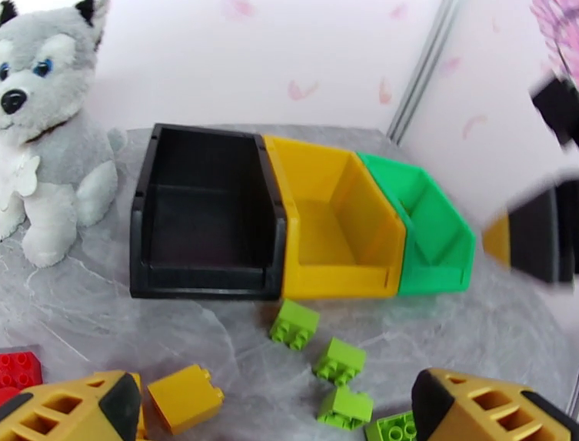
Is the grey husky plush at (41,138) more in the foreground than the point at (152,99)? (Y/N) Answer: Y
